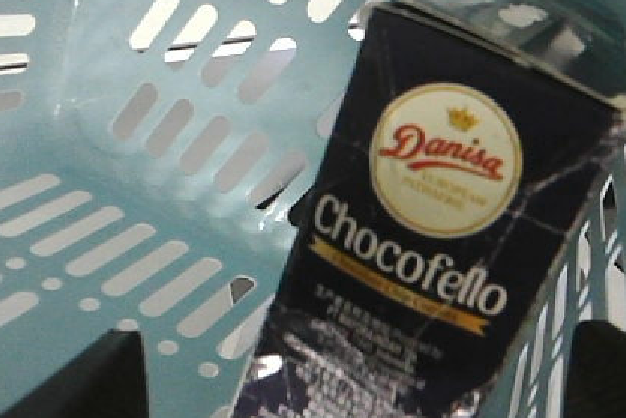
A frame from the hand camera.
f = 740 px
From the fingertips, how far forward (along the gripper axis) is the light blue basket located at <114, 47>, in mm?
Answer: About 222 mm.
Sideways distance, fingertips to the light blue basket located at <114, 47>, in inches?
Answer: Should be 3.9 in left.
